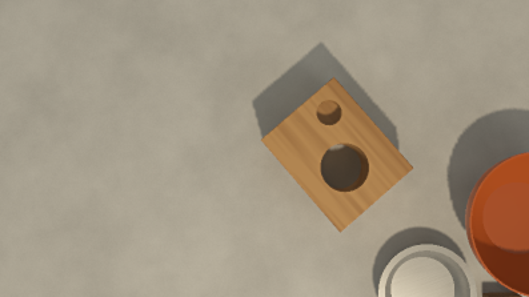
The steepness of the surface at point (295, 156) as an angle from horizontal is 0°.
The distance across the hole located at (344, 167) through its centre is 3.1 cm.
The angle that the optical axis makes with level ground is 88°.
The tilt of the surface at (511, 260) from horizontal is 40°.
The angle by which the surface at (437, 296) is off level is 0°.
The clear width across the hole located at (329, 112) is 1.7 cm.
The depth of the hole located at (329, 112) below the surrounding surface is 1.2 cm.
